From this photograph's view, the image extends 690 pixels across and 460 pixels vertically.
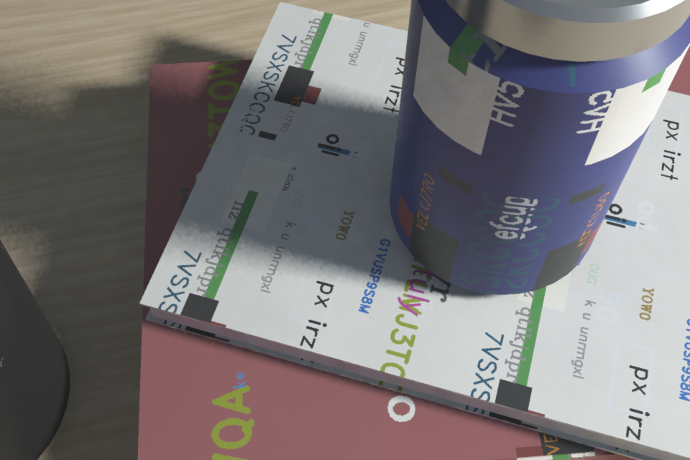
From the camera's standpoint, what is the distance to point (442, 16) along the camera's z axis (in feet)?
0.653

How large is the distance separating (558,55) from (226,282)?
131 millimetres

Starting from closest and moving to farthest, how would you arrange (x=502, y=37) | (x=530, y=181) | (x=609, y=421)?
(x=502, y=37) < (x=530, y=181) < (x=609, y=421)

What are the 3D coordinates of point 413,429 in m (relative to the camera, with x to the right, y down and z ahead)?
(0.020, 0.059, 0.265)

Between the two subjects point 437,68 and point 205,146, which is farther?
point 205,146

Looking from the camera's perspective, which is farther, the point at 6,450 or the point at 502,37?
the point at 6,450

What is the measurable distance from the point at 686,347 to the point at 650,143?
0.248 feet

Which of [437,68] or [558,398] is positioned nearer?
[437,68]

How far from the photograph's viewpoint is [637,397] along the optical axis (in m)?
0.259

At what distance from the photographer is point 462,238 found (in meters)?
0.249

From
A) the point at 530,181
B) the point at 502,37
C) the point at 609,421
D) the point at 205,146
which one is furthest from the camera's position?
the point at 205,146

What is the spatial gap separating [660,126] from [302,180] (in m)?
0.125

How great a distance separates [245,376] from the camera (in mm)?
273

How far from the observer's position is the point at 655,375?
26.3cm

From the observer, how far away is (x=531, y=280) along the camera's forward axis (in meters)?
0.264

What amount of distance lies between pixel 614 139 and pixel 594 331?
0.080m

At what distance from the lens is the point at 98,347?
303mm

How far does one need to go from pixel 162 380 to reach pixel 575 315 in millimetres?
126

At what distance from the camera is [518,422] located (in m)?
0.266

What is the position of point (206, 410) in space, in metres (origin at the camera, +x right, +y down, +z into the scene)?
(-0.041, 0.053, 0.267)

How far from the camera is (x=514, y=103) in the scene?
0.197m

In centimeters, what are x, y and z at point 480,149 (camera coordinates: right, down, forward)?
(3.2, -1.9, 21.5)

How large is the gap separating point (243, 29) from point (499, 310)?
0.177 meters
